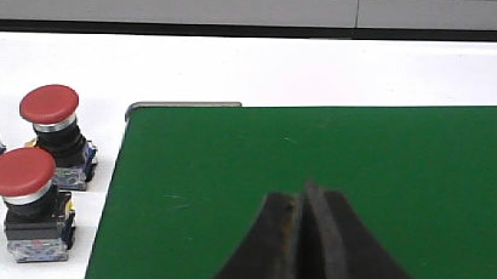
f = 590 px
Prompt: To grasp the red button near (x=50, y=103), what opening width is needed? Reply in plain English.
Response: The true width of the red button near (x=50, y=103) is 0.036 m.

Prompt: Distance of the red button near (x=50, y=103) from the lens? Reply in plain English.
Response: Seen from the camera, the red button near (x=50, y=103) lies at a depth of 0.403 m.

